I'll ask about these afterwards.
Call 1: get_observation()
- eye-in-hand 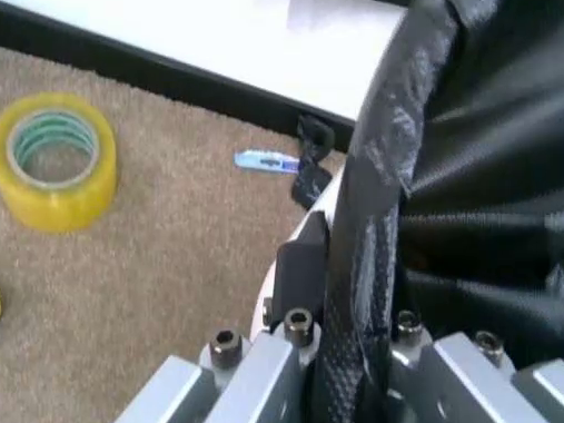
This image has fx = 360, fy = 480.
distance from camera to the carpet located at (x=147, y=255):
437 millimeters
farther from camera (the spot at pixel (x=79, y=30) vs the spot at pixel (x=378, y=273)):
The spot at pixel (x=79, y=30)
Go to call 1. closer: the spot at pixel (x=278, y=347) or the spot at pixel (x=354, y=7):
The spot at pixel (x=278, y=347)
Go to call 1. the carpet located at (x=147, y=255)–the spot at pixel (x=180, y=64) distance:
206 millimeters
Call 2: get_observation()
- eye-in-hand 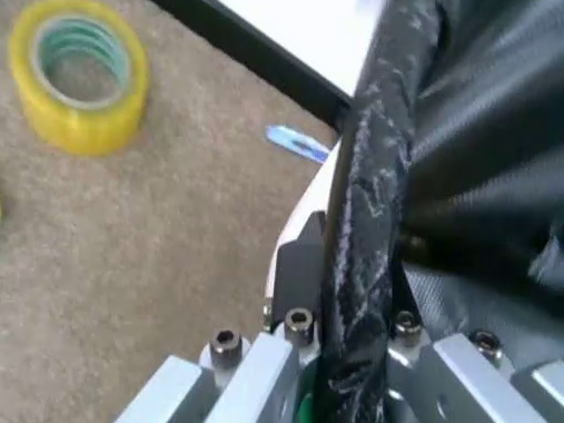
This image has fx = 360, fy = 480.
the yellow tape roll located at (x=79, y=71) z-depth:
408 millimeters
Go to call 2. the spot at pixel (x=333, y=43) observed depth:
466 millimeters
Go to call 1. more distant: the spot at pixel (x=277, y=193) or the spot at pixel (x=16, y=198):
The spot at pixel (x=277, y=193)
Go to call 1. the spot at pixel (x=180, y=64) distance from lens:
511 millimeters
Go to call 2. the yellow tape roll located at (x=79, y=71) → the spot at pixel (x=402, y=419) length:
434 millimeters
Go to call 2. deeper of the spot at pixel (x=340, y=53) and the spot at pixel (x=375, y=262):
The spot at pixel (x=340, y=53)
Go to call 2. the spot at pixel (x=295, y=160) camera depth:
509 millimeters
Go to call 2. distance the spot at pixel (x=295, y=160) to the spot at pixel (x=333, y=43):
125 millimeters
